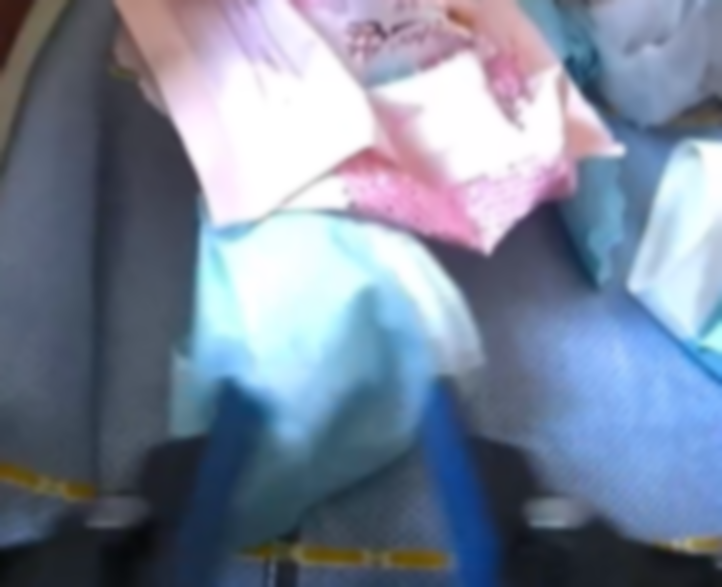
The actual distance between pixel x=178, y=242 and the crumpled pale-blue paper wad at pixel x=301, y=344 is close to 3.0 inches.
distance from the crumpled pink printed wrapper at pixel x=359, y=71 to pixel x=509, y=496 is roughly 3.9 inches
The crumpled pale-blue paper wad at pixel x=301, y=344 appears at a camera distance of 4.6 inches.
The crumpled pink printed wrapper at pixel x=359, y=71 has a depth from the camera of 5.5 inches.
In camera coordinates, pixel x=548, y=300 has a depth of 7.0 inches.
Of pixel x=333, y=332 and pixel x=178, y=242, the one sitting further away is pixel x=178, y=242.
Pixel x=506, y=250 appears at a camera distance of 7.3 inches.
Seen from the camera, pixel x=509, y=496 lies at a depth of 3.5 inches.
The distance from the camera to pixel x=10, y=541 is 4.6 inches.
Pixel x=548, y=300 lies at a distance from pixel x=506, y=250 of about 0.8 inches.
